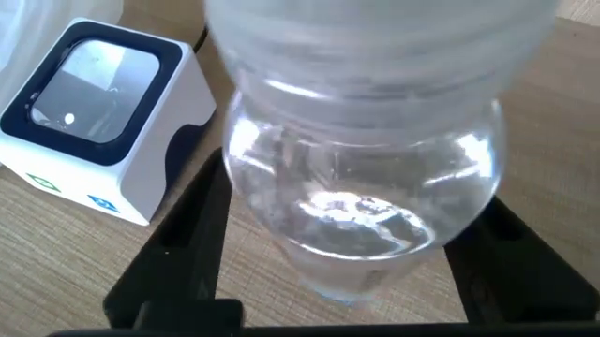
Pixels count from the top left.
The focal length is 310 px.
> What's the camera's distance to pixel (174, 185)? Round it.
Close to 9 inches.
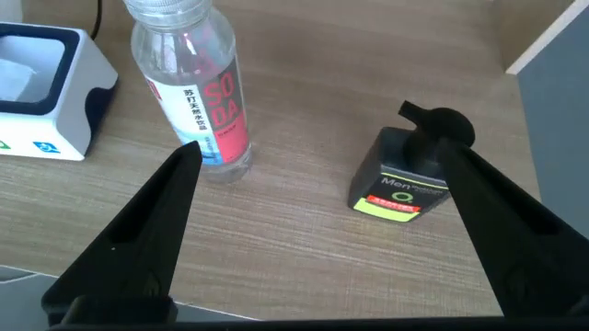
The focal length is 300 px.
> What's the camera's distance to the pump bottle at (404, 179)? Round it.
Close to 8 inches.
